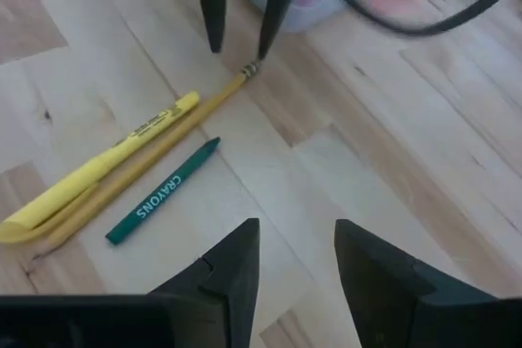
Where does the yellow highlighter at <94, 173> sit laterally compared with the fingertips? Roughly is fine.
110 millimeters to the left
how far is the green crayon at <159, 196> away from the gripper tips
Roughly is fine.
105 millimeters
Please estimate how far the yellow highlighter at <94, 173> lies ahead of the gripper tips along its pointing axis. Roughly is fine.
73 millimeters
